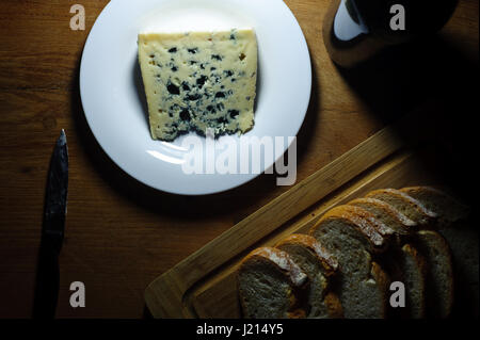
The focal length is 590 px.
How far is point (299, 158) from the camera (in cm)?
55.2
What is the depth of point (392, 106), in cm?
55.8
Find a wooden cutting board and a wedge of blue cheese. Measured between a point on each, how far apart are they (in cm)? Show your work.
Wooden cutting board: at (280, 221), depth ≈ 53.5 cm
Wedge of blue cheese: at (198, 81), depth ≈ 53.7 cm
Offset in the image plane ≈ 14.6 cm
Depth offset = 53.7 − 53.5 = 0.2 cm
Distance = √(offset in the image plane² + depth offset²) = √(14.6² + 0.2²) = 14.6 cm
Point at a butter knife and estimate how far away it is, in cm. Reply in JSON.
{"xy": [52, 231], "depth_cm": 53.9}
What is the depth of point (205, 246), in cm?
53.3
